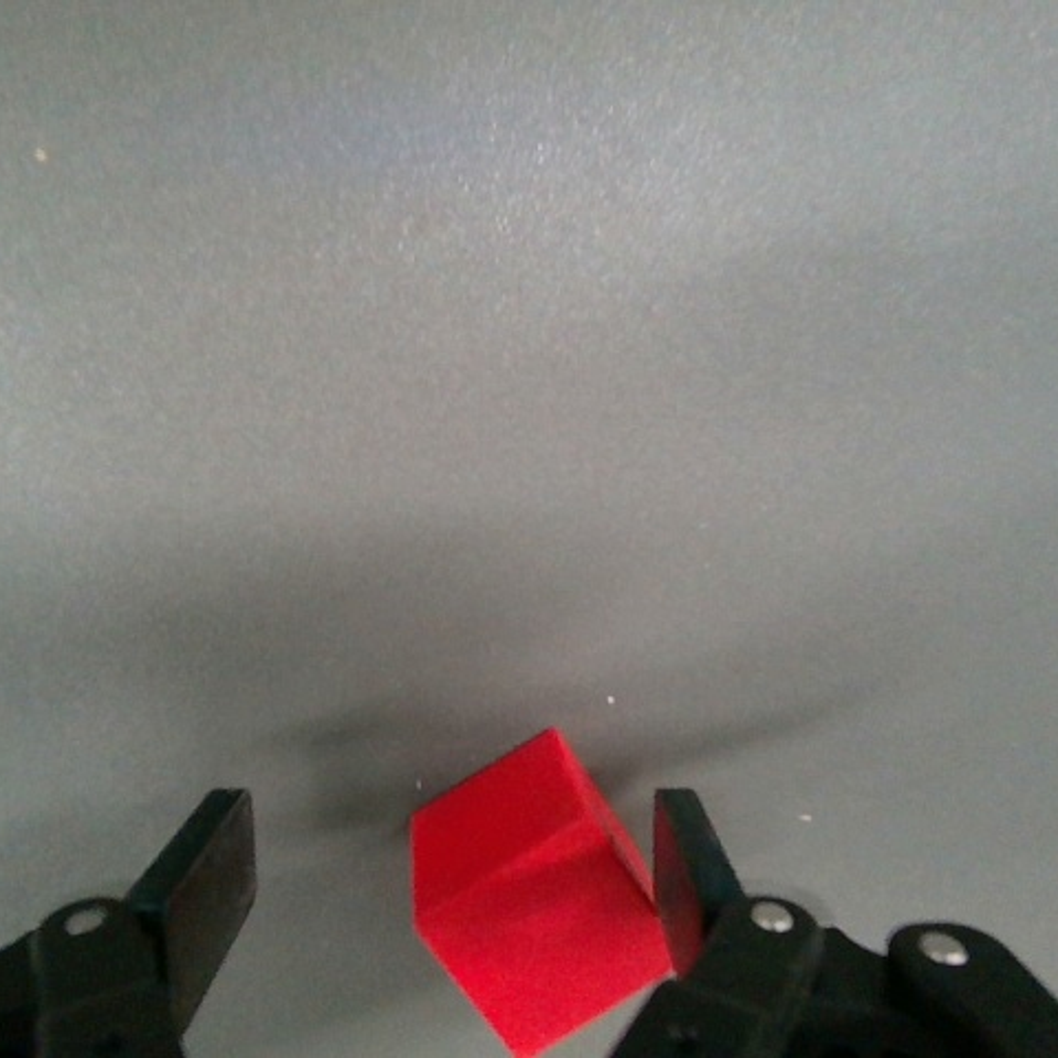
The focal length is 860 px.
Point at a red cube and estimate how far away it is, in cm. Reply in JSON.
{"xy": [541, 887], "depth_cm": 14.1}
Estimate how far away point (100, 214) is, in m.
0.145
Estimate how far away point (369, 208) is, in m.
0.150
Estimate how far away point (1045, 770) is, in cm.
18.9
